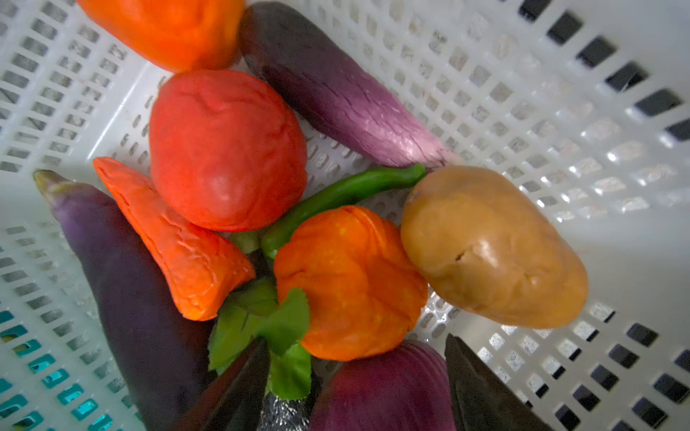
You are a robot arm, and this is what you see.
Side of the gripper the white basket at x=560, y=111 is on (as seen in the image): right
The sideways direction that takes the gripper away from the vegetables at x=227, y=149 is right.
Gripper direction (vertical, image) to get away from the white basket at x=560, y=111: down.
